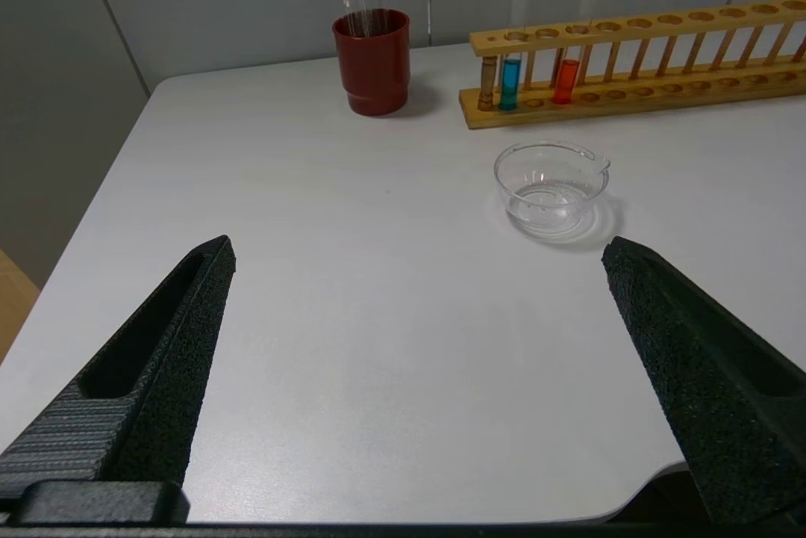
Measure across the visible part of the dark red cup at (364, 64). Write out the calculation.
Physical size ≈ 7.3 cm
Edges: (340, 69), (408, 56)
Size in pixels = √((408 - 340)² + (69 - 56)²) = 69 px
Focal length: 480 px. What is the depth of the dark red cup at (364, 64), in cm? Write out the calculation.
Distance from the camera = focal length · physical size / size in pixels = 480 · 7.3 / 69 = 50.8 cm
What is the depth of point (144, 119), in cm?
58.8
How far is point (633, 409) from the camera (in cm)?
28.1
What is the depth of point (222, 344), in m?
0.344
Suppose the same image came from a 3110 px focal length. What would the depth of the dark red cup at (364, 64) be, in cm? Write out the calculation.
Distance from the camera = focal length · physical size / size in pixels = 3110 · 7.3 / 69 = 329.0 cm
